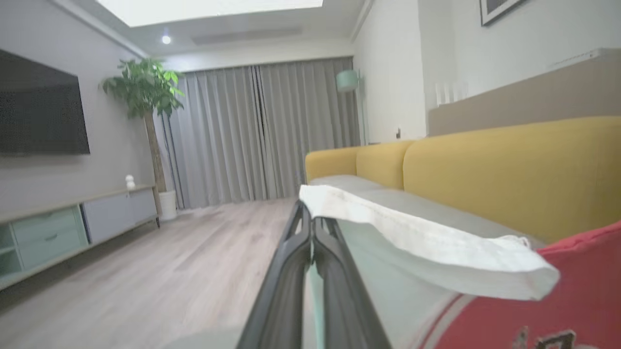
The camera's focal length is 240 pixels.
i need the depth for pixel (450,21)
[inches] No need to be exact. 69 in
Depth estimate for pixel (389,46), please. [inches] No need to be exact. 91 in
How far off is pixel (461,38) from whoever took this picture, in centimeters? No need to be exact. 170 cm
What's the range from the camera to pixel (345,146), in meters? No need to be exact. 3.74 m
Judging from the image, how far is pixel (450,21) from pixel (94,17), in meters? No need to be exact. 3.43 m
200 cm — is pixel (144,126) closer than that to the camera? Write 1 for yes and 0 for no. 0
